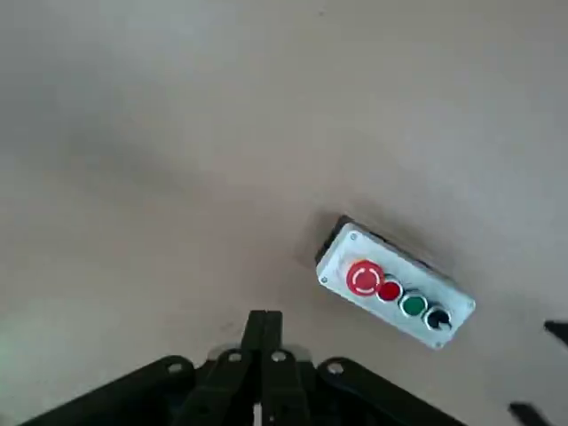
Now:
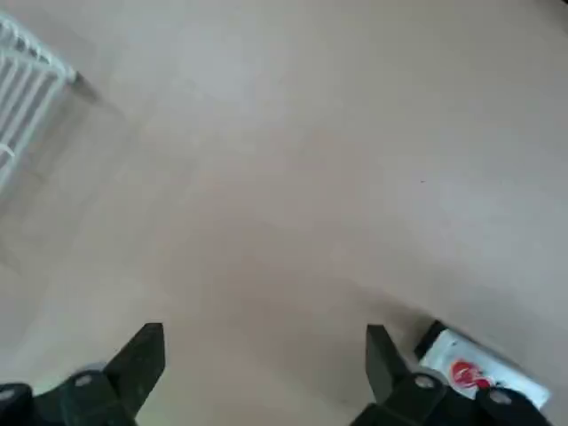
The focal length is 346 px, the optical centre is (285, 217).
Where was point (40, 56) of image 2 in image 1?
out of view
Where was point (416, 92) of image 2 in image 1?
out of view
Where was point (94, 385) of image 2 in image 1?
on the gripper
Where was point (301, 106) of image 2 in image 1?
out of view
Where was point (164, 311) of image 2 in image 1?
out of view
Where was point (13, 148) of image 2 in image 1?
out of view
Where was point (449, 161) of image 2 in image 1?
out of view
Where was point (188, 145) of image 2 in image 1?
out of view
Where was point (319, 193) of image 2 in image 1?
[174, 29]
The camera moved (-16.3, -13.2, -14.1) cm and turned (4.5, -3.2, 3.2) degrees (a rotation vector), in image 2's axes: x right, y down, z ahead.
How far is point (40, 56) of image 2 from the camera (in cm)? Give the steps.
Same point in image 1: out of view, so can't triangulate
Estimated depth ~ 51.8 cm
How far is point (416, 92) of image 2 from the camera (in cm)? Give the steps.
Same point in image 1: out of view, so can't triangulate
Estimated depth ~ 49.9 cm
